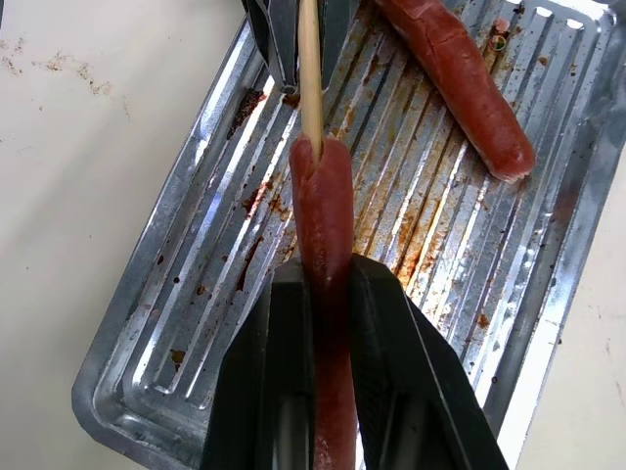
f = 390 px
From the camera's viewpoint, the closer of the sausage at pixel (323, 211) and the surface at (371, 37) is the sausage at pixel (323, 211).
The distance between the lens and the surface at (458, 352) is 0.139 metres.
The vector from the sausage at pixel (323, 211) to the surface at (114, 164) has a length of 0.097 metres.
The estimated depth of the surface at (202, 418) from the camera is 0.132 metres.
The distance between the lens and the surface at (93, 449) is 0.130 metres.
The 3D distance between the surface at (410, 285) and the surface at (202, 418) comes to 0.087 metres.
Along the camera's viewing axis, the surface at (410, 285) is 0.144 metres out.
